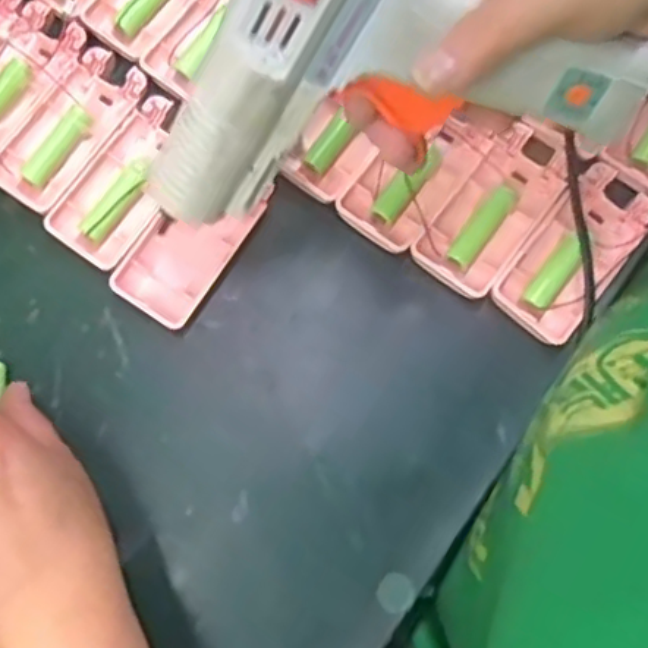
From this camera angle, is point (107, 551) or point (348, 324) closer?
point (107, 551)

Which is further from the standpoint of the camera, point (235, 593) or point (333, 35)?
point (235, 593)

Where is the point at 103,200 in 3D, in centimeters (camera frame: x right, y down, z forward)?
(-11.6, -6.5, 42.3)

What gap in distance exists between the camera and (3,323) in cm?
42.0

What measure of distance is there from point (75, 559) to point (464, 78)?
24.4 centimetres

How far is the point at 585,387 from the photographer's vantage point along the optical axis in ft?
1.161

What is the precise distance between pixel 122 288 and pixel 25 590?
0.501 ft

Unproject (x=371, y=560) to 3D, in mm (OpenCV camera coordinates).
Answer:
(22, 113, 400)

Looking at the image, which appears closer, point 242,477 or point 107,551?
point 107,551

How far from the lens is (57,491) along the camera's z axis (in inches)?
13.48

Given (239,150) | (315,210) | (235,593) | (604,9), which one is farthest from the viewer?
(315,210)

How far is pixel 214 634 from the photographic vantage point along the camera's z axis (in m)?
0.390

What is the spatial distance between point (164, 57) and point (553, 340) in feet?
0.841

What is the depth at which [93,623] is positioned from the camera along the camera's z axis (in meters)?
0.333

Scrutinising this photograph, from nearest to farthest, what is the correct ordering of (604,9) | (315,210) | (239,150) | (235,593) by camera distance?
(604,9), (239,150), (235,593), (315,210)

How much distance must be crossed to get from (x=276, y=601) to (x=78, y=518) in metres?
0.106

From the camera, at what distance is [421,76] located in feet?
0.970

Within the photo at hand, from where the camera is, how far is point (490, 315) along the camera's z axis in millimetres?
427

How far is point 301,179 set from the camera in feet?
1.425

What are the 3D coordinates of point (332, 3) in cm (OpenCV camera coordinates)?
(0.3, -11.6, 29.3)

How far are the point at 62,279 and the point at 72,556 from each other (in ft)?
0.495

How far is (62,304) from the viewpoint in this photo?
0.422 m

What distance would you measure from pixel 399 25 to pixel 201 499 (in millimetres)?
237
